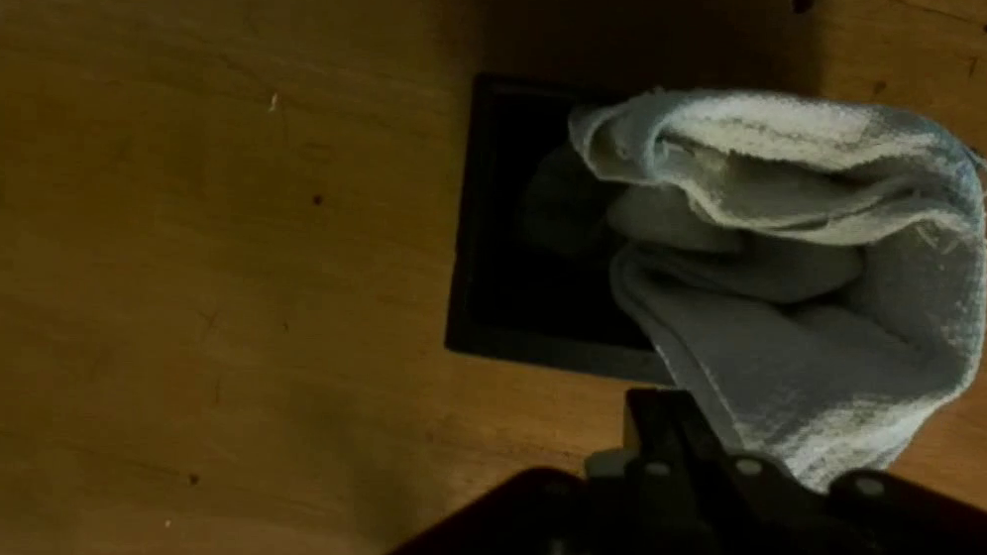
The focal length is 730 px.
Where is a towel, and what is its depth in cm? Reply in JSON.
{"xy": [799, 211], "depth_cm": 19.0}
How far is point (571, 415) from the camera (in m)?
0.36
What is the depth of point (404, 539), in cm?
39.5
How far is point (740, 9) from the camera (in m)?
0.30
